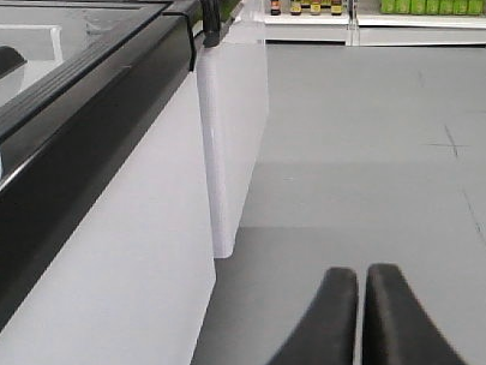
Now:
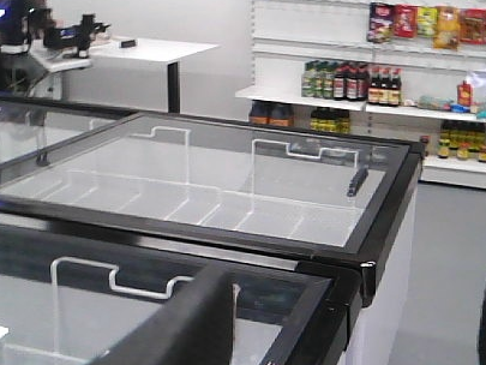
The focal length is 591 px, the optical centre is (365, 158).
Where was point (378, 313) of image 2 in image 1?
[231, 74]
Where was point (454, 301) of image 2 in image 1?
[320, 133]
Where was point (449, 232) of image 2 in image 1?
[309, 80]
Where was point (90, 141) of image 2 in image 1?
out of view
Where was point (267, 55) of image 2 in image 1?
out of view
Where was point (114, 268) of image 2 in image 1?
out of view
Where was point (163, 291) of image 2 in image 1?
out of view
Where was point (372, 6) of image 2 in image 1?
out of view
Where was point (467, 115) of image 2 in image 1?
out of view
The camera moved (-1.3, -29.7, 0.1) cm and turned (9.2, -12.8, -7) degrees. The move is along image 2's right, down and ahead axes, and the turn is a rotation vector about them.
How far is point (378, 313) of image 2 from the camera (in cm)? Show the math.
Same point in image 1: (231, 74)
Lens distortion: small
Corrected for the turn = (231, 74) rotated by (-9.2, 12.8, 7) degrees = (371, 163)
Parallax in y = 163 - 313 = -150 px
Pixels from centre = 163 - 158 = 5 px
Depth = (focal length * move down - pixels from centre * move ahead) / parallax = (591 * (-29.7) - 5 * 0.1) / (-150) = (-17552.7 - 0.5) / (-150) = -17553.2 / (-150) = 117.0 cm
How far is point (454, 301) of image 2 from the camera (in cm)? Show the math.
Same point in image 1: (320, 133)
Lens distortion: small
Corrected for the turn = (320, 133) rotated by (-9.2, 12.8, 7) degrees = (450, 231)
Parallax in y = 231 - 301 = -70 px
Pixels from centre = 231 - 158 = 73 px
Depth = (focal length * move down - pixels from centre * move ahead) / parallax = (591 * (-29.7) - 73 * 0.1) / (-70) = (-17552.7 - 7.3) / (-70) = -17560 / (-70) = 250.9 cm
